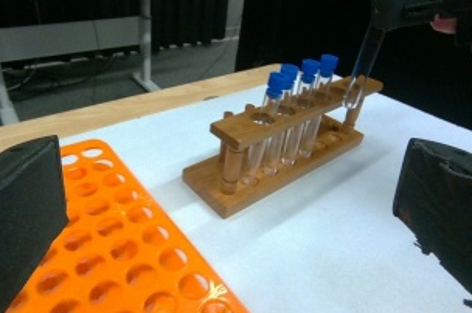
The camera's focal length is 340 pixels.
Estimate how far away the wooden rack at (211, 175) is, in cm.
34.8
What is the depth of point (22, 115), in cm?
163.0
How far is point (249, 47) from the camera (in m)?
1.58
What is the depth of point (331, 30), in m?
1.20
